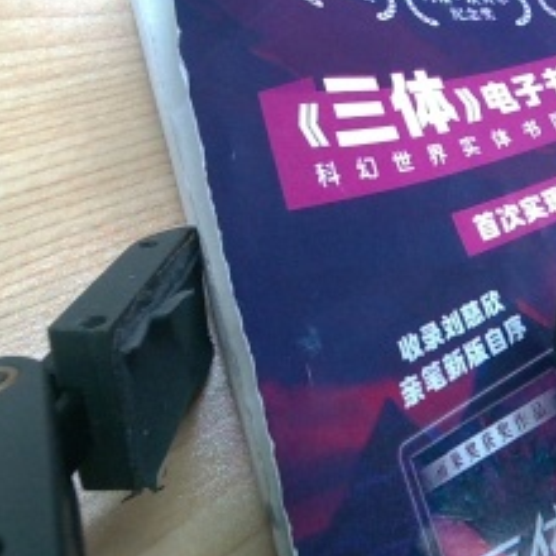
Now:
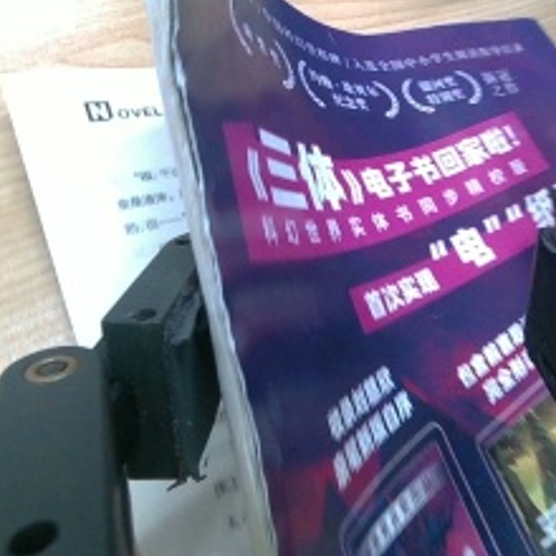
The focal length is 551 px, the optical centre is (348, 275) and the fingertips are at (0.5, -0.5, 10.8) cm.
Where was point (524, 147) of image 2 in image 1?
out of view
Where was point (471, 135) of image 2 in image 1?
out of view
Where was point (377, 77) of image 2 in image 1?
out of view
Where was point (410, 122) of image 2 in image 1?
[545, 30]
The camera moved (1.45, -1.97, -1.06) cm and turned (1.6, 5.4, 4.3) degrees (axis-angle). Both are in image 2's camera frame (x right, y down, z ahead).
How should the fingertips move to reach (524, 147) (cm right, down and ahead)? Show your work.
In image 1: out of view, so can't triangulate
Depth: about 17.4 cm
Right of the camera = (x - centre x) * depth / focal length = (524 - 348) * 17.4 / 551 = 5.6 cm
Down from the camera = (y - centre y) * depth / focal length = (147 - 275) * 17.4 / 551 = -4.0 cm
Offset = (right, down, depth) - fingertips = (5.6, -4.0, 17.4) - (0.5, -0.5, 10.8) = (5.1, -3.5, 6.6) cm
Between the fingers? no
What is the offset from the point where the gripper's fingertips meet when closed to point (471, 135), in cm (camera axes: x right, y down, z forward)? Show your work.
In image 1: out of view, so can't triangulate
Depth: about 17.0 cm
Right of the camera = (x - centre x) * depth / focal length = (471 - 348) * 17.0 / 551 = 3.8 cm
Down from the camera = (y - centre y) * depth / focal length = (135 - 275) * 17.0 / 551 = -4.3 cm
Offset = (right, down, depth) - fingertips = (3.8, -4.3, 17.0) - (0.5, -0.5, 10.8) = (3.3, -3.8, 6.2) cm
Between the fingers? no
